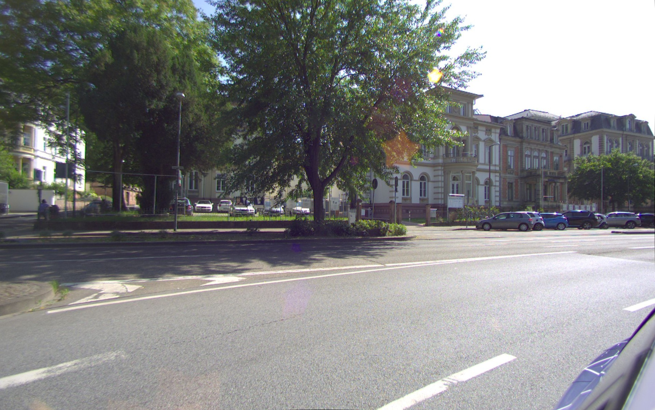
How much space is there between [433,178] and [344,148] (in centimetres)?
2525

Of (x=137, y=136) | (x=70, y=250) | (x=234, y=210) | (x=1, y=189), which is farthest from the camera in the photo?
(x=1, y=189)

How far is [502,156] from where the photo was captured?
143ft

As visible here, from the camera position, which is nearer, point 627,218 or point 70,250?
point 70,250

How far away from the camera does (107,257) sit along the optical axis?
9.59 metres

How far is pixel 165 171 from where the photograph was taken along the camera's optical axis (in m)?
23.1

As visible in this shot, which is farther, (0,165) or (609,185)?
(609,185)

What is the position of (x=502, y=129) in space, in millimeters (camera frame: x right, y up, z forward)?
(23456, 9003, 44223)

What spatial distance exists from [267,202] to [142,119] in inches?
359

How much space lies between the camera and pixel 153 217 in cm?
2189

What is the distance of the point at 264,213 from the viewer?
2357 cm

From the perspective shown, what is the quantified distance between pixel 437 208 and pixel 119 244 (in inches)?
1280

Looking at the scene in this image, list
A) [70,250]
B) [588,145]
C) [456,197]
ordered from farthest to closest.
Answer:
1. [588,145]
2. [456,197]
3. [70,250]

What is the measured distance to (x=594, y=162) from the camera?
49996 millimetres

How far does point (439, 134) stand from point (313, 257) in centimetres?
950

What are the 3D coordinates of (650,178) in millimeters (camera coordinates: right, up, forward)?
(43048, 2903, 44587)

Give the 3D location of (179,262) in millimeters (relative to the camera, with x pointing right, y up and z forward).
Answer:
(-3645, -1508, 8599)

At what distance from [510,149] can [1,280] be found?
49.3 meters

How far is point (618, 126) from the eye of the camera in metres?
58.8

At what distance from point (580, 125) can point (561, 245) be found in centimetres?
6335

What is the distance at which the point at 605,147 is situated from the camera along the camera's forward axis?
57.6 m

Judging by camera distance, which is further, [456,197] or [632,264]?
[456,197]

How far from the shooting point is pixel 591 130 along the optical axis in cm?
5938
